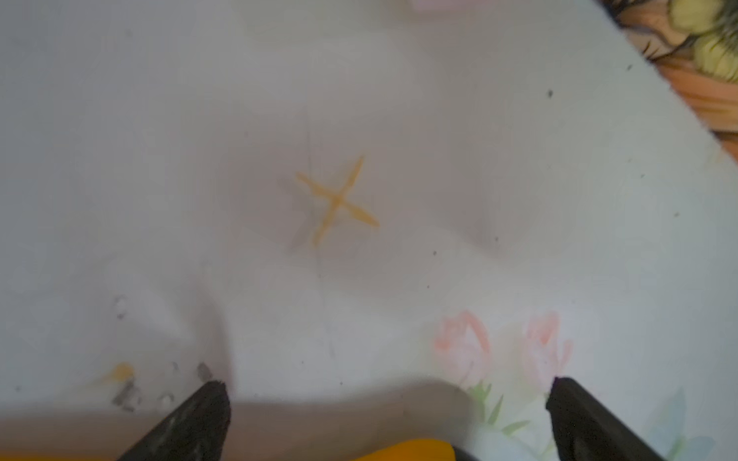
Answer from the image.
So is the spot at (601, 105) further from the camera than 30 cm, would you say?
no
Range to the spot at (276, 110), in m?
0.10 m
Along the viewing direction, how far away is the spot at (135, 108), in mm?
95 mm
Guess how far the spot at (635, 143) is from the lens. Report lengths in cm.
14 cm
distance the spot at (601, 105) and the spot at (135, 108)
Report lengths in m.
0.17 m
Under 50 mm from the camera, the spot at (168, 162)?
no
